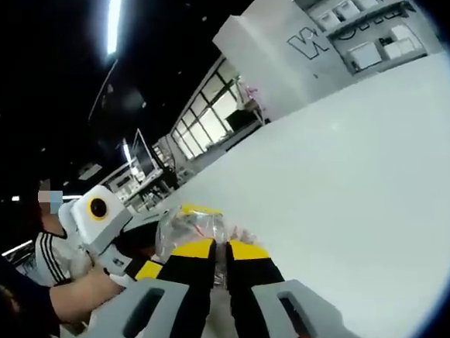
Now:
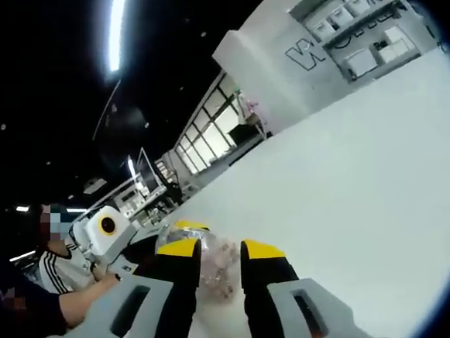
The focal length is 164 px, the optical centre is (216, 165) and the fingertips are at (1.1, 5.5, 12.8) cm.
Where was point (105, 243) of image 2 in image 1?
[94, 229]
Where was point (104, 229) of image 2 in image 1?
[94, 213]
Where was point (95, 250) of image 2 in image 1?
[82, 238]
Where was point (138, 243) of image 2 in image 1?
[133, 231]
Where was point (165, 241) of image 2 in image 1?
[169, 228]
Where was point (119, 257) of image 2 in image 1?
[109, 248]
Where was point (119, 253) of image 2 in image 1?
[110, 243]
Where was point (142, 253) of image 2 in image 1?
[138, 243]
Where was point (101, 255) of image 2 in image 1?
[88, 244]
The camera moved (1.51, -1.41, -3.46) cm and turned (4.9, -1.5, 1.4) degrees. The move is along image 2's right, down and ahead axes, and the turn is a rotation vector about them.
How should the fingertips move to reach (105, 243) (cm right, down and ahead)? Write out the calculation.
Match in image 1: (94, 229)
Lens distortion: too large to triangulate
Depth by eye ≈ 14.9 cm
Right of the camera ≈ -13.5 cm
Down from the camera ≈ 9.4 cm
Offset = (right, down, depth) - fingertips = (-13.5, 9.4, 14.9) - (1.1, 5.5, 12.8) = (-14.6, 3.9, 2.1) cm
If I closed now, would that point be between the fingertips? no
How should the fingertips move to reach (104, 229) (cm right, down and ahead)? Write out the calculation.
Match in image 1: (94, 213)
Lens distortion: too large to triangulate
Depth by eye ≈ 16.0 cm
Right of the camera ≈ -14.1 cm
Down from the camera ≈ 8.1 cm
Offset = (right, down, depth) - fingertips = (-14.1, 8.1, 16.0) - (1.1, 5.5, 12.8) = (-15.2, 2.6, 3.2) cm
If I closed now, would that point be between the fingertips? no
